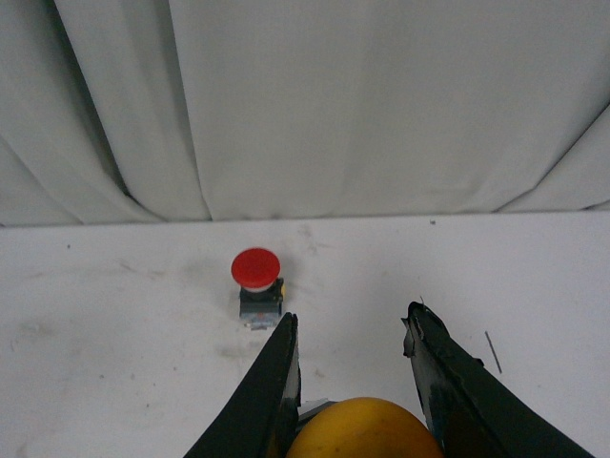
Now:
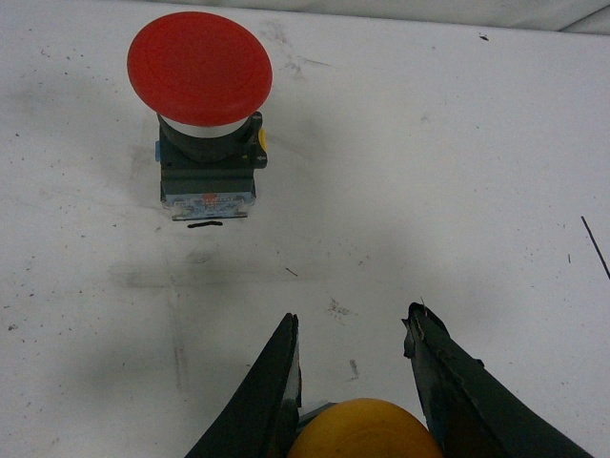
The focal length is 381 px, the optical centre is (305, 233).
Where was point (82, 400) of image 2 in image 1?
[198, 403]
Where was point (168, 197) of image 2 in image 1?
[242, 314]
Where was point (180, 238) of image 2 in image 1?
[247, 334]
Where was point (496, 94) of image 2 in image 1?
[435, 257]
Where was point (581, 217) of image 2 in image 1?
[485, 332]
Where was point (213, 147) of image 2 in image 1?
[258, 294]
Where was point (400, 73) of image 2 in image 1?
[374, 248]
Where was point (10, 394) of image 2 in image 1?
[171, 396]
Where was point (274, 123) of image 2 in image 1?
[298, 279]
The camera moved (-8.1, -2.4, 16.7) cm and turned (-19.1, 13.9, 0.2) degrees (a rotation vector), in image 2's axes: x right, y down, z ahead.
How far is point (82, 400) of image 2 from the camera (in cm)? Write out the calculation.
In image 1: (198, 403)
Lens distortion: small
Corrected for the turn = (198, 403) rotated by (19.1, -13.9, -0.2) degrees = (104, 275)
Disparity in y = 275 - 400 = -125 px
Pixels from centre = 275 - 233 = 42 px
Depth = (focal length * move down - pixels from centre * move ahead) / disparity = (381 * (-2.4) - 42 * 16.7) / (-125) = (-914.4 - 701.4) / (-125) = -1615.8 / (-125) = 12.9 cm
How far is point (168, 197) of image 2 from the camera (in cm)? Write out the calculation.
In image 1: (242, 314)
Lens distortion: small
Corrected for the turn = (242, 314) rotated by (19.1, -13.9, -0.2) degrees = (142, 187)
Disparity in x = 142 - 168 = -26 px
Pixels from centre = 142 - 305 = -163 px
Depth = (focal length * move right - pixels from centre * move ahead) / disparity = (381 * (-8.1) - (-163) * 16.7) / (-26) = (-3086.1 - (-2722.1)) / (-26) = -364 / (-26) = 14.0 cm
